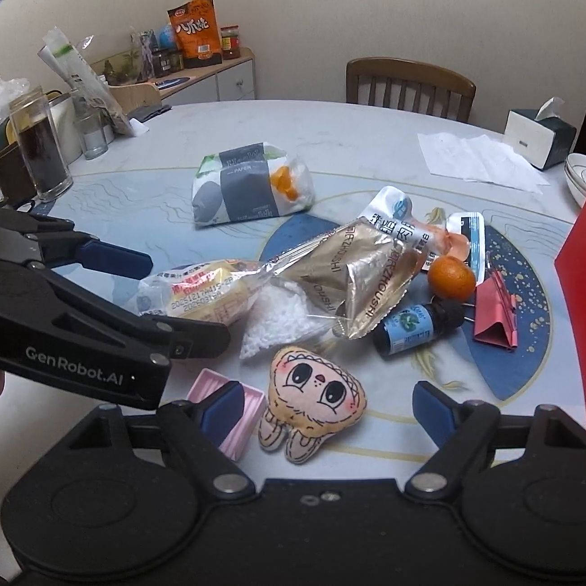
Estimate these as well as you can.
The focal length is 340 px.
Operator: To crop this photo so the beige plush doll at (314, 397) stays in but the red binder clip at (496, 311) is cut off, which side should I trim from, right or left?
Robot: Right.
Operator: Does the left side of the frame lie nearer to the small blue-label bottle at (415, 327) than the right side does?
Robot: No.
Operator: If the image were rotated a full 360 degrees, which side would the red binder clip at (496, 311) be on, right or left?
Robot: Right.
